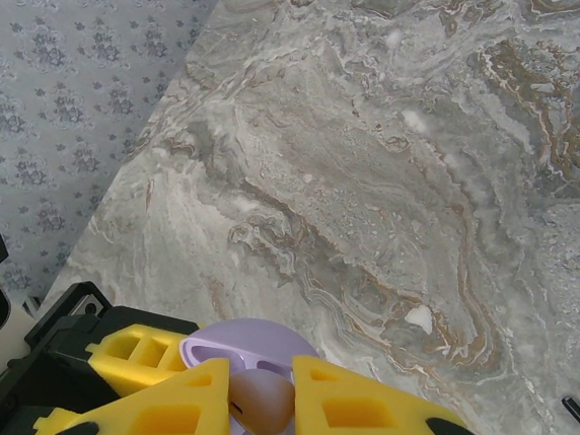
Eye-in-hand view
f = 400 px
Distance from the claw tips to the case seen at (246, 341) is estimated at 16 mm.
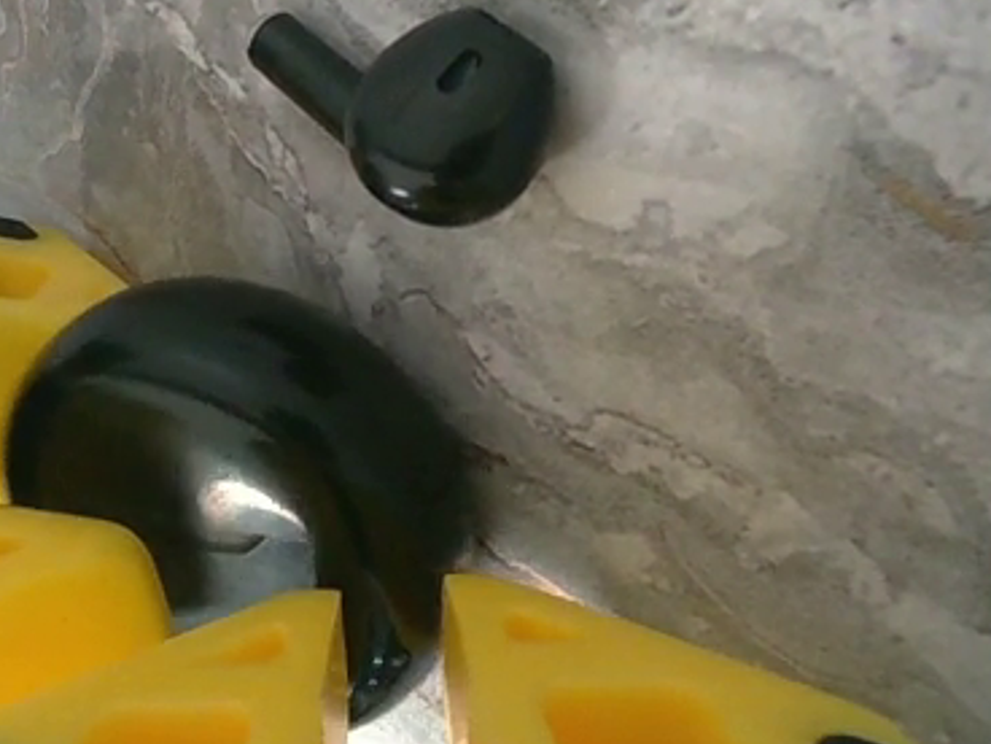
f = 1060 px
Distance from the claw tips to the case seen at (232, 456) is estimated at 21 mm.
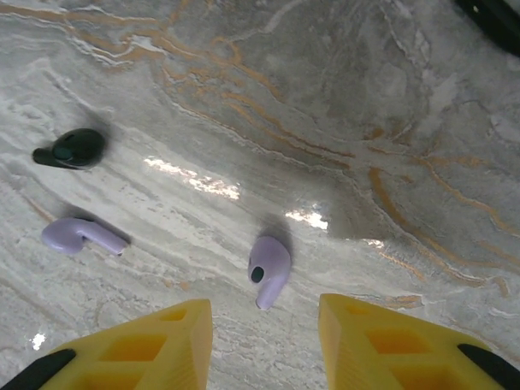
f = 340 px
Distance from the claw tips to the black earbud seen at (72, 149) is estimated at 77 mm.
